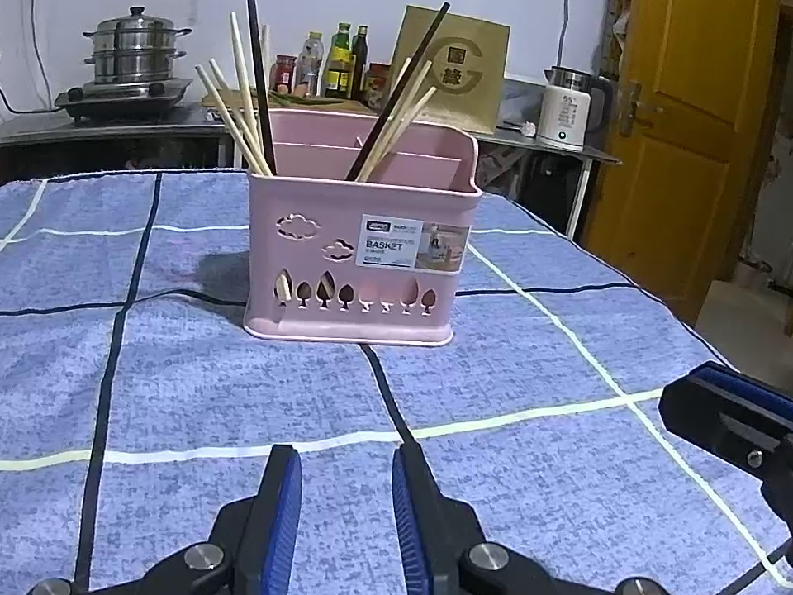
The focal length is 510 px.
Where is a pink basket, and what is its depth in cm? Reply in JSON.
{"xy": [349, 262], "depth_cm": 32.0}
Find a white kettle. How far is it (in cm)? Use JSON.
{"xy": [565, 106], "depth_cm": 124.5}
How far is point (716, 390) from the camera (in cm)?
12.2
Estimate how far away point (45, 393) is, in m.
0.253
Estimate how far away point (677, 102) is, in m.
1.343
